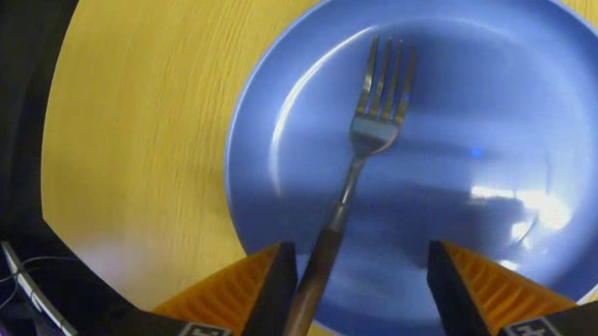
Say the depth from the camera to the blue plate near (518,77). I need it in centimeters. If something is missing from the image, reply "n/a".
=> Along the camera's viewing axis, the blue plate near (518,77) is 12.8 cm out.
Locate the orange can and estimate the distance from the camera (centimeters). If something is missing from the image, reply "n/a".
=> n/a
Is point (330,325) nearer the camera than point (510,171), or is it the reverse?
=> Looking at point (330,325) and point (510,171), what sits nearer the lens is point (510,171).
